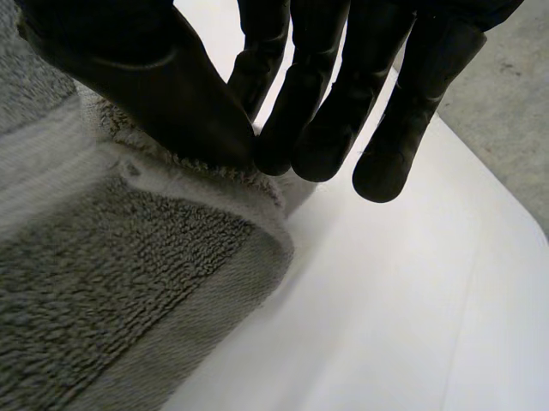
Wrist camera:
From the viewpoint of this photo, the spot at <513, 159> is 51.0 centimetres away.
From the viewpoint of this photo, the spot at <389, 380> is 19.5 centimetres away.
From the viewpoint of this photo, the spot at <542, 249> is 46.7 centimetres away.
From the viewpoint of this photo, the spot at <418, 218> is 31.1 centimetres away.
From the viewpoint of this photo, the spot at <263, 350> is 16.2 centimetres away.
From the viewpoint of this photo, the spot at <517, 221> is 47.3 centimetres away.
